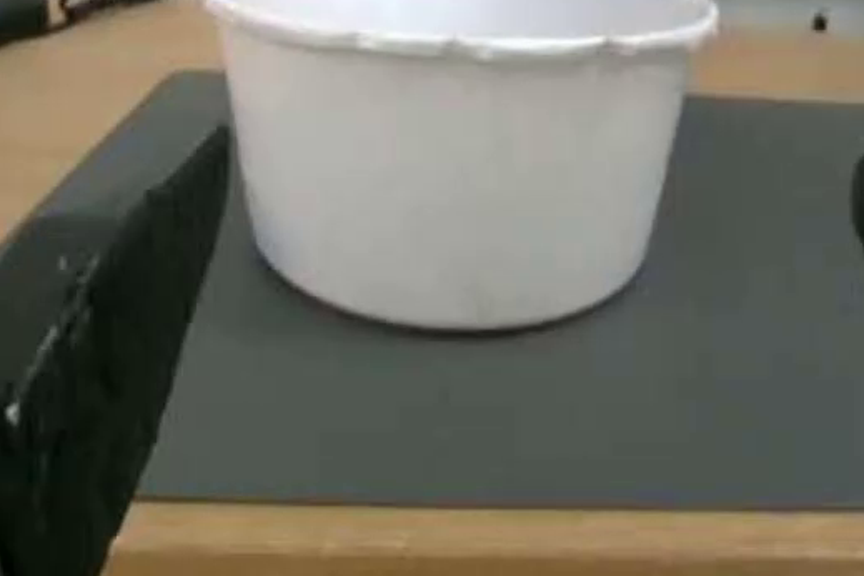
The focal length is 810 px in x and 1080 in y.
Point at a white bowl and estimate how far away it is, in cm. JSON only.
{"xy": [455, 127], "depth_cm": 28.9}
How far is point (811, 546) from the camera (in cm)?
26.2
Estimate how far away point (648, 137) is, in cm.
33.3
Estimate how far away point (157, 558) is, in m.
0.247
